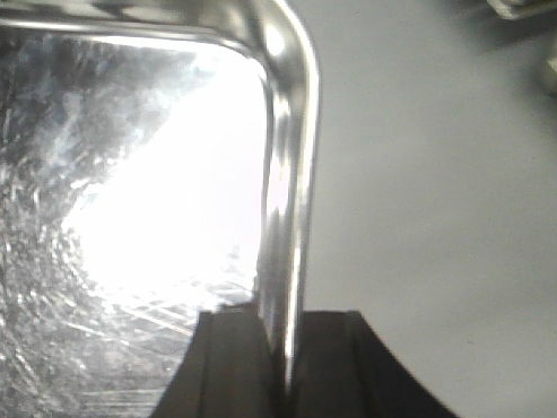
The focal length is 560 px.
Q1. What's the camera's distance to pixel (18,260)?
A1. 13.0 cm

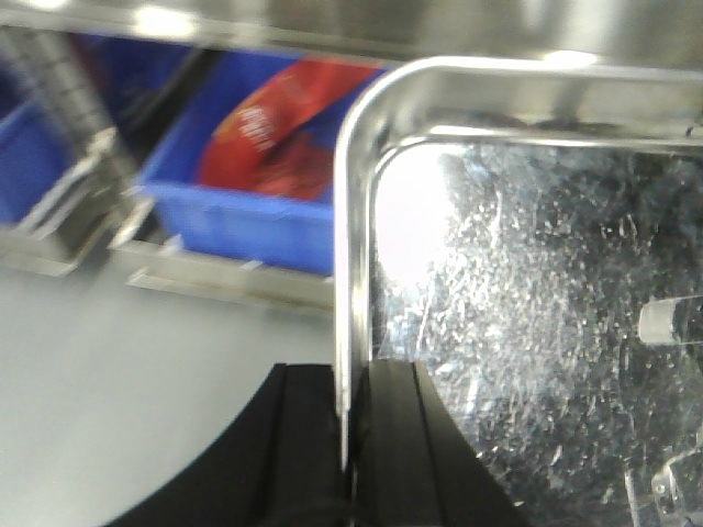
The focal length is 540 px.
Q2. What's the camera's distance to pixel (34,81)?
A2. 84.2 cm

